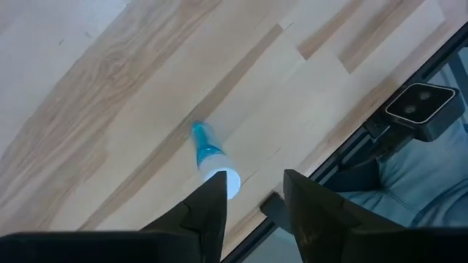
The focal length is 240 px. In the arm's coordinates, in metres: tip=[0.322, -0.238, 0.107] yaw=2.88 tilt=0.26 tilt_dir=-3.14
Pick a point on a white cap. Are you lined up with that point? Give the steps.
White cap: pixel (216, 163)
Going straight down, the gripper lands at: (215, 120)
Gap right in the picture ~ -0.013 m
Gap up in the picture ~ -0.007 m
Picture right, in the arm's axes = (cos(yaw), sin(yaw)) = (cos(2.88), sin(2.88)) = (-0.966, 0.259)
Picture up, in the arm's axes = (-sin(yaw), cos(yaw)) = (-0.259, -0.966)
Move = gap right * picture right + gap up * picture up = -0.013 * (-0.966, 0.259) + (-0.007) * (-0.259, -0.966) = (0.014, 0.003) m
Target = tip + move = (0.322, -0.238) + (0.014, 0.003) = (0.336, -0.235) m
Distance to move = sqrt(0.014**2 + 0.003**2) = 0.014 m
Lined up (within 0.02 m)? 0.014 < 0.02, so yes
